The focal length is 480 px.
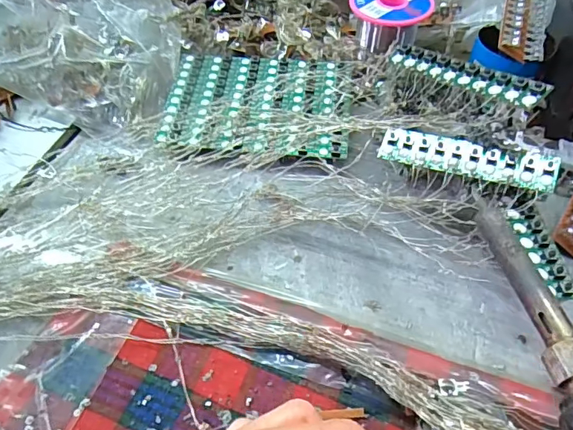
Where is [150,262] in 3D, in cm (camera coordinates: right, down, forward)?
(-7.7, 2.7, 26.9)

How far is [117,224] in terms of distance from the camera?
29.4 centimetres

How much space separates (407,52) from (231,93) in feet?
0.422

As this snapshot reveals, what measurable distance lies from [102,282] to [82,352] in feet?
0.130

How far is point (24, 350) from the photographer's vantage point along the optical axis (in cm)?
24.4

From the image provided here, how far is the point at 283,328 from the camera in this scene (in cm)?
24.1

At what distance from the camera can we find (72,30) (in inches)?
13.64

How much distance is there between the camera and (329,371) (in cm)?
23.7

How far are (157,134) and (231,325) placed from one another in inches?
5.82

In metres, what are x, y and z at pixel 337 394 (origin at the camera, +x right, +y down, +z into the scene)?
(0.025, 0.087, 0.231)

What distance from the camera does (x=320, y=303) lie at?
26.4 centimetres

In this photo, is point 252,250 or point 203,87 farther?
point 203,87

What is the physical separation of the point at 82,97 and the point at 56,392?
0.203 meters

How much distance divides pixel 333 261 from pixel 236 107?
0.445ft

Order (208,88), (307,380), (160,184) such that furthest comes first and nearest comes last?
1. (208,88)
2. (160,184)
3. (307,380)

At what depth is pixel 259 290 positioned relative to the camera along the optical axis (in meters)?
0.267

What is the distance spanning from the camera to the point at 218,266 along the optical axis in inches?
10.98

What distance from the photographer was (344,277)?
274 mm

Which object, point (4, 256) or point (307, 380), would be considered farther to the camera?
point (4, 256)

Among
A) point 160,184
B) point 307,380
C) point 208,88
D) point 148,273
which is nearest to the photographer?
point 307,380

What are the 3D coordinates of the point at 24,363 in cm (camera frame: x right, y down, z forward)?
(-13.2, 7.5, 24.0)

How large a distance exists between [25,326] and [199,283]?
0.093 meters
